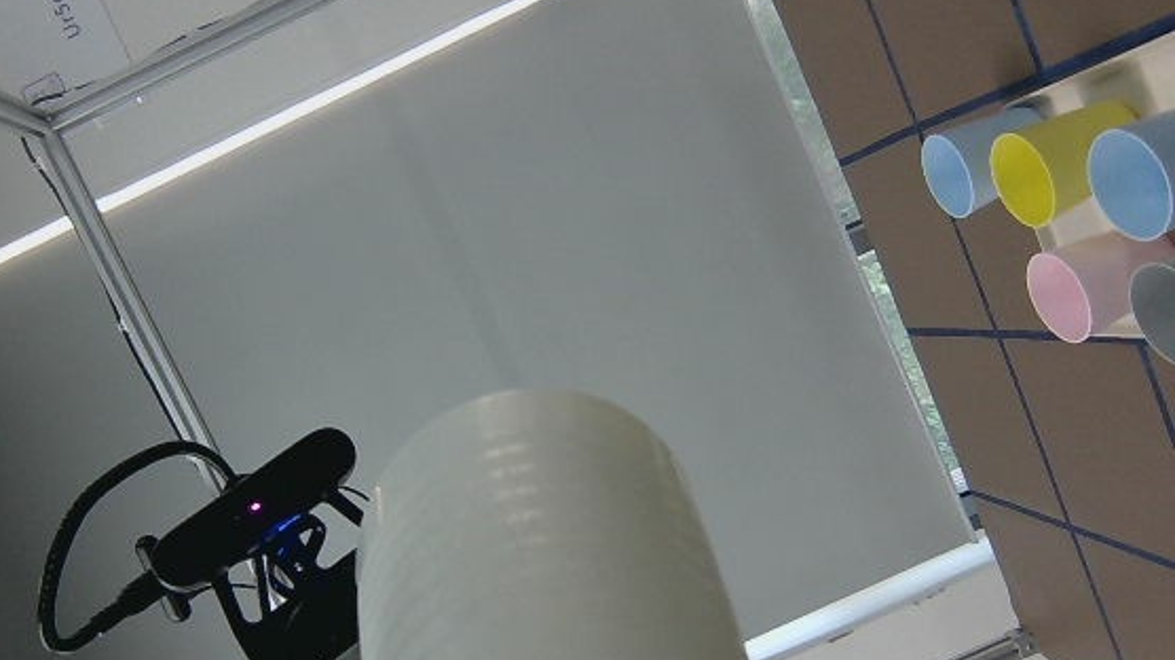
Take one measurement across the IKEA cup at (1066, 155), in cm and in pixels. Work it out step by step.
True size ≈ 6.5 cm
Endpoints: (1054, 117), (1081, 199)
Size in the image = √((1081 − 1054)² + (199 − 117)²) = 86 px
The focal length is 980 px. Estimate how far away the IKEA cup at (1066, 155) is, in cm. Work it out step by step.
Depth = focal length × true size / size in the image = 980 × 6.5 / 86 = 74.1 cm
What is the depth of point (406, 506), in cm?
17.3
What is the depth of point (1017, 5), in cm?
79.3
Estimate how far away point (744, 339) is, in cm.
230.1
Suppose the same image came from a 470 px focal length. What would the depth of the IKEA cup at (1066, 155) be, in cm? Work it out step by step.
Depth = focal length × true size / size in the image = 470 × 6.5 / 86 = 35.5 cm
